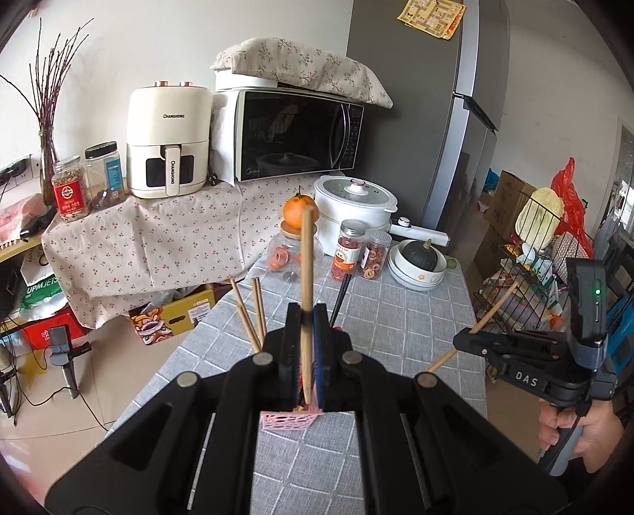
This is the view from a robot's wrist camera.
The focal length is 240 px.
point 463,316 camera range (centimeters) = 52.5
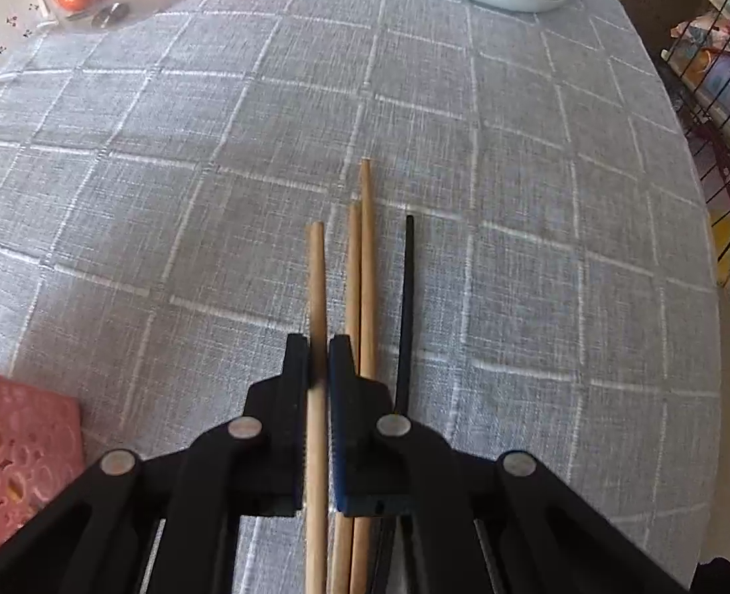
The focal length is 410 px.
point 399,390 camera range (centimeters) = 17.2
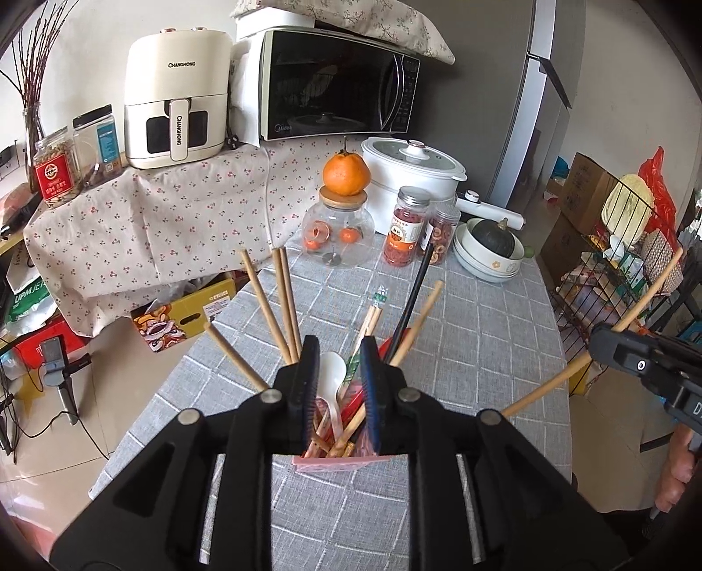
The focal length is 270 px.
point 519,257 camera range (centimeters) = 48.2
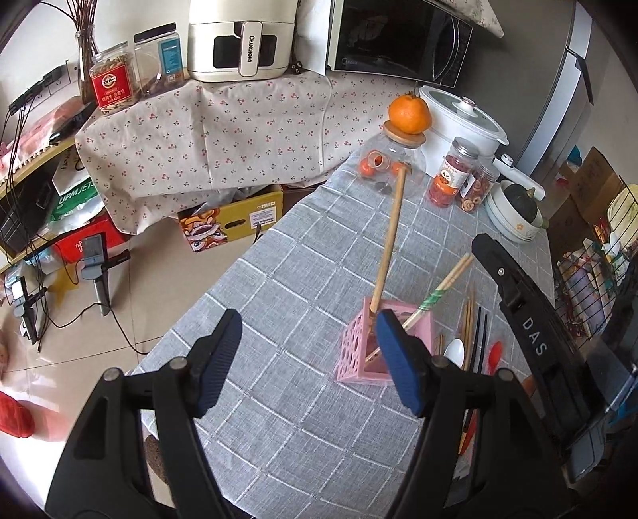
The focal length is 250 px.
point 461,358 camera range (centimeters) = 27.0
